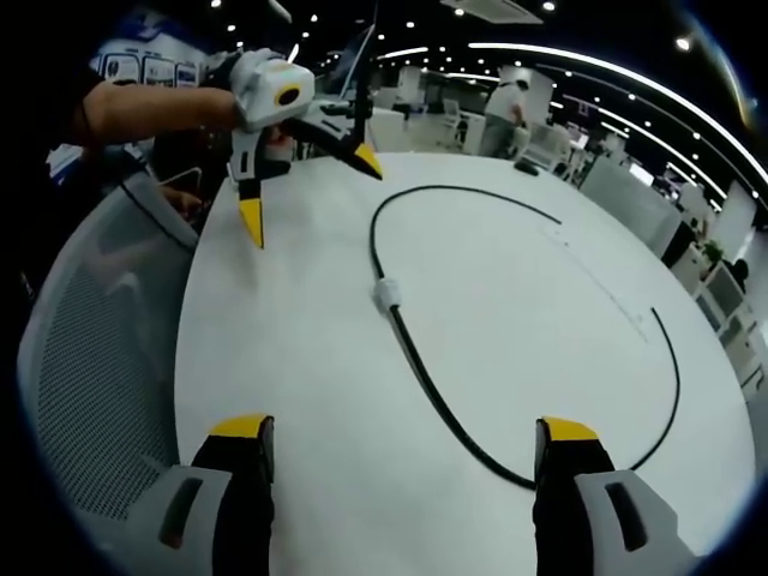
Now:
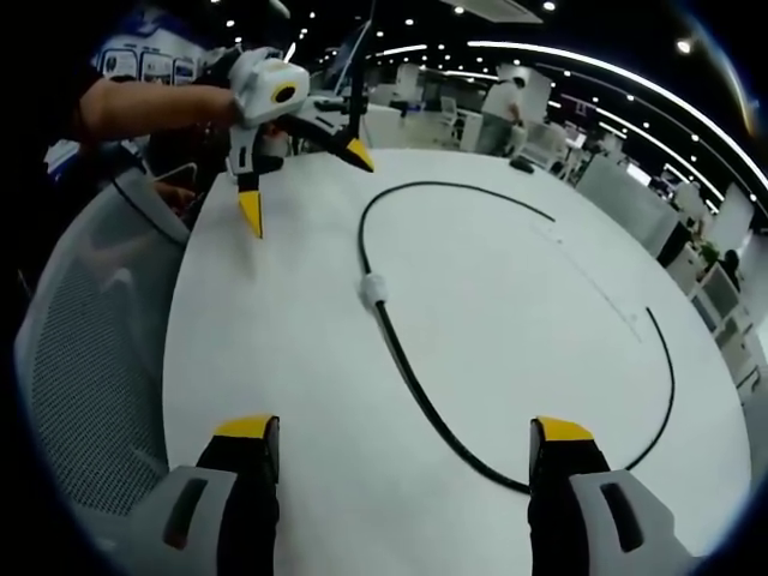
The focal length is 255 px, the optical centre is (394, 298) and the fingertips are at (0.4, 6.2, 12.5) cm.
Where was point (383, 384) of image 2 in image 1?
[395, 387]
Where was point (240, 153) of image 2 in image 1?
[242, 158]
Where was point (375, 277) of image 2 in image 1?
[388, 282]
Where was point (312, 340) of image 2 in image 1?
[325, 344]
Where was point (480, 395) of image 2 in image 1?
[491, 396]
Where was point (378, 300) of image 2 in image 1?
[392, 304]
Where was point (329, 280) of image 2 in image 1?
[341, 285]
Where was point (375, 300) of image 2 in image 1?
[389, 304]
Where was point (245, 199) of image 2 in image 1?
[246, 207]
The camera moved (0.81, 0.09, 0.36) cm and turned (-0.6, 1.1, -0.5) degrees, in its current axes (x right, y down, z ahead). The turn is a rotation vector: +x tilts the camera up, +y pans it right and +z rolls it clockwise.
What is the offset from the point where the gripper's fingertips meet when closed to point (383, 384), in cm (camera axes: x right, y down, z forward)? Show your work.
In image 1: (395, 387)
Lens distortion: too large to triangulate
Depth ≈ 18.9 cm
Right of the camera ≈ -0.9 cm
Down from the camera ≈ 6.7 cm
From the fingertips = (right, down, depth) − fingertips = (-0.9, 6.7, 18.9) − (0.4, 6.2, 12.5) = (-1.3, 0.5, 6.4) cm
Would the fingertips close on that exact spot? no
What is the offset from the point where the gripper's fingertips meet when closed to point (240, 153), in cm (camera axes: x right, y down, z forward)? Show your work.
In image 1: (242, 158)
Lens distortion: too large to triangulate
Depth ≈ 18.8 cm
Right of the camera ≈ -15.3 cm
Down from the camera ≈ -14.5 cm
From the fingertips = (right, down, depth) − fingertips = (-15.3, -14.5, 18.8) − (0.4, 6.2, 12.5) = (-15.7, -20.7, 6.3) cm
Would the fingertips close on that exact spot? no
